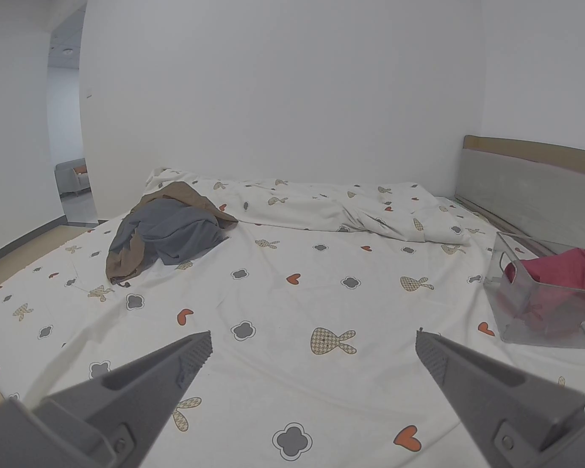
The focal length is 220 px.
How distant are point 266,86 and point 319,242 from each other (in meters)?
0.964

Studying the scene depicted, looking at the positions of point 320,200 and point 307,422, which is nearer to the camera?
point 307,422

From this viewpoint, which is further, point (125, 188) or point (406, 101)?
point (125, 188)

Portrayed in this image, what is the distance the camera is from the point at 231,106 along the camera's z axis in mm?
1152

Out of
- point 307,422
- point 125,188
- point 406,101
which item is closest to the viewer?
point 307,422

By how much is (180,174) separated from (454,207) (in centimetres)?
165.1

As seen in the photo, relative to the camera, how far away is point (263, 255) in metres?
0.649

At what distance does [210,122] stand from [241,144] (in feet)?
0.791

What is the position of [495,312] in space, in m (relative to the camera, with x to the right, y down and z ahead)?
(0.443, 0.180, 0.351)

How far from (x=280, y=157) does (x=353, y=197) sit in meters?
0.521

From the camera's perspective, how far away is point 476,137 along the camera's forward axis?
1.002 m

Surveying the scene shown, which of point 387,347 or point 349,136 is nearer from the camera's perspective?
point 387,347

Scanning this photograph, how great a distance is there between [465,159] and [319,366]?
1.408 meters

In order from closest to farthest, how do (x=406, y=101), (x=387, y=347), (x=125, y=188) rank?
(x=387, y=347) < (x=406, y=101) < (x=125, y=188)

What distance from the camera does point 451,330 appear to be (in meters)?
0.338

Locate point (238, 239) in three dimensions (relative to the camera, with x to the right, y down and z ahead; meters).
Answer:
(-0.182, 0.019, 0.737)

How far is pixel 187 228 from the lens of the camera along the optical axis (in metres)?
0.624

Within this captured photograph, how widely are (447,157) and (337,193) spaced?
31.06 inches

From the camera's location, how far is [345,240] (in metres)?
0.726

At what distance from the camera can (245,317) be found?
1.394 feet

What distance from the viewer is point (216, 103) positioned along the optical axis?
1.149 meters

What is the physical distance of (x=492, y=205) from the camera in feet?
2.771

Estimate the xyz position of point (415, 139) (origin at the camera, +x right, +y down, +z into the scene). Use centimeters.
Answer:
(72.4, -56.0, 112.0)
